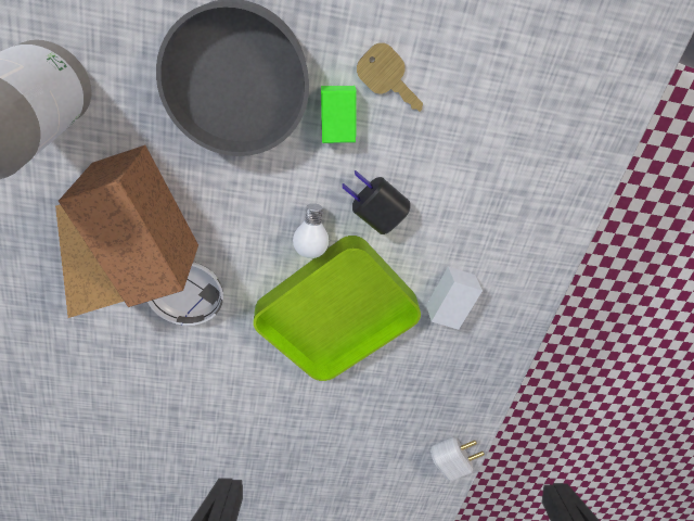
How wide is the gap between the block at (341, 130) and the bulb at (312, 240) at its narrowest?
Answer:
0.05 m
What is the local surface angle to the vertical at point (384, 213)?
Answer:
90°
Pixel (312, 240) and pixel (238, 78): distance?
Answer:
0.12 m
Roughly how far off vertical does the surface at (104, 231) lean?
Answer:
90°
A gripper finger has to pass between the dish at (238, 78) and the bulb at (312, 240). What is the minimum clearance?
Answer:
0.05 m
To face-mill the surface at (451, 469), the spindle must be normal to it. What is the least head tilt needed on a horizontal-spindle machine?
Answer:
90°
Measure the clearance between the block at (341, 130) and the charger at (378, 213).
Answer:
0.02 m
